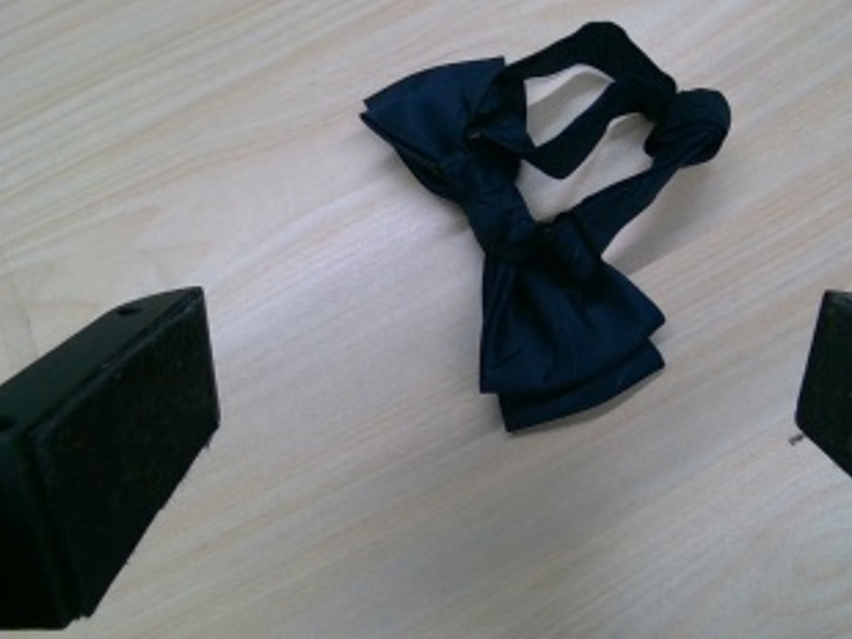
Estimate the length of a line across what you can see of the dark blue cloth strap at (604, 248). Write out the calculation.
Actual size ≈ 9.7 cm
Edge pixels: (523, 62), (657, 367)
Apparent size = √((657 - 523)² + (367 - 62)²) = 333 px
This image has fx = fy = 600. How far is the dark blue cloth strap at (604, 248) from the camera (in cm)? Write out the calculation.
Distance from the camera = focal length × actual size / apparent size = 600 × 9.7 / 333 = 17.5 cm
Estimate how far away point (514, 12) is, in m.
0.204
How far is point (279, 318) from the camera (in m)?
0.183
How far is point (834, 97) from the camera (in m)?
0.185
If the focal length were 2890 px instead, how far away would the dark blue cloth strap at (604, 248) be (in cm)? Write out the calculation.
Distance from the camera = focal length × actual size / apparent size = 2890 × 9.7 / 333 = 84.2 cm
